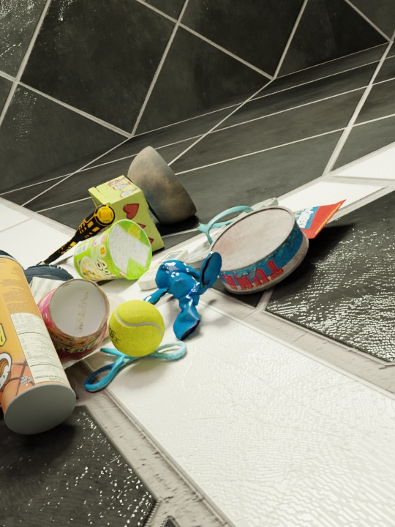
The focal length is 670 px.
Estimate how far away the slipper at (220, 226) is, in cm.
109.7
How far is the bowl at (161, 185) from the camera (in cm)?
132.0
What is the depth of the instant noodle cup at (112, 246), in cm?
112.0
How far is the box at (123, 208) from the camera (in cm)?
127.7
